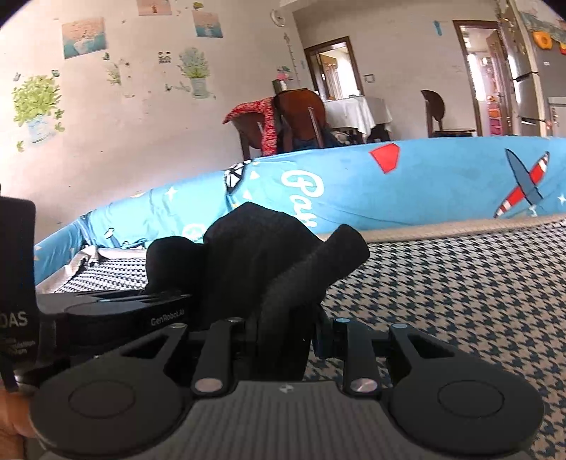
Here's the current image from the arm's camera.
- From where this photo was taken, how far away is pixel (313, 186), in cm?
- About 52.3 centimeters.
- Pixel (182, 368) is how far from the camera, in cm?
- Somewhere near 7.3 centimeters.
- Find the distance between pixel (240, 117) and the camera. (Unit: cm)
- I'd estimate 172.8 centimeters.
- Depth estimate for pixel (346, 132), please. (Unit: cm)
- Close to 182.8 centimeters.
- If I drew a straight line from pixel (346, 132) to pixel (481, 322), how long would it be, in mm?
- My estimate is 1863 millimeters.
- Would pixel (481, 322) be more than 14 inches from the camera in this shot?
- no
